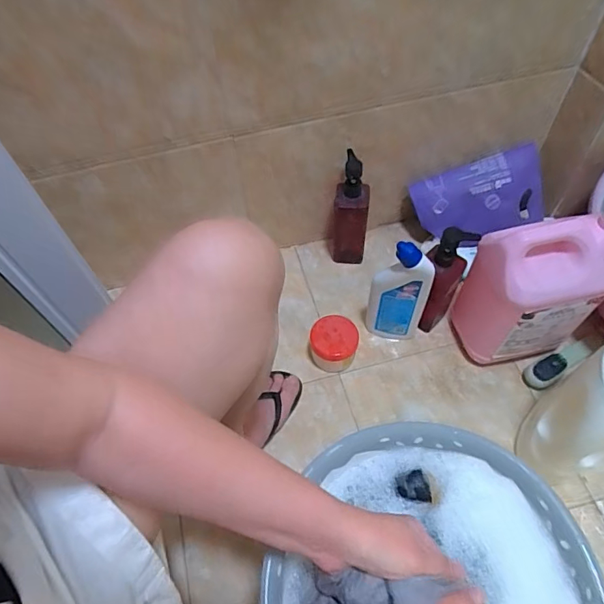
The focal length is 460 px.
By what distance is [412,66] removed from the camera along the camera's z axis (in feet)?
1.911

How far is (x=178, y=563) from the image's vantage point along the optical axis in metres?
0.574

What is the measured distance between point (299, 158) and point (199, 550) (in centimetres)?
53.6

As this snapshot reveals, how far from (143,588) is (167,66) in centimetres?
47.7

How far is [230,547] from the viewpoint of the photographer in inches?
22.88

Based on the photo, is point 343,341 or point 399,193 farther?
point 399,193

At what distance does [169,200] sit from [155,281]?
323mm

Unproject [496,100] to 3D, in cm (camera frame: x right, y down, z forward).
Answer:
(27.2, -28.2, 65.5)

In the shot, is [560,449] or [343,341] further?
[343,341]

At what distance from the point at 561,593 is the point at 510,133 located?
1.966 ft

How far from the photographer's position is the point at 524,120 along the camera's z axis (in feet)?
2.261

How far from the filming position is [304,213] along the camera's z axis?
747 millimetres

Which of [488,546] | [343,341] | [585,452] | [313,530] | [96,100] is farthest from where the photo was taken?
[343,341]

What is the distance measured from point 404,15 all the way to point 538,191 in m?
0.366

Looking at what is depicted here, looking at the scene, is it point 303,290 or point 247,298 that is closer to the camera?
point 247,298

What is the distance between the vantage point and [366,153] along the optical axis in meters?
0.679

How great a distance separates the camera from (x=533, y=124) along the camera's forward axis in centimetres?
69.8

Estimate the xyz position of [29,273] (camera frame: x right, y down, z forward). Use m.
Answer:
(-0.257, -0.027, 0.437)

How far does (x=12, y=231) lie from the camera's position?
405 millimetres

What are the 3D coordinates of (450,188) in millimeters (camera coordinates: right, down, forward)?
(232, -176, 727)

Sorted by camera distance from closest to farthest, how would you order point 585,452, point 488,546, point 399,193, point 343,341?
point 488,546 → point 585,452 → point 343,341 → point 399,193

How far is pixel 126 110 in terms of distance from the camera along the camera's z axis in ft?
1.618

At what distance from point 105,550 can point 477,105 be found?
683mm
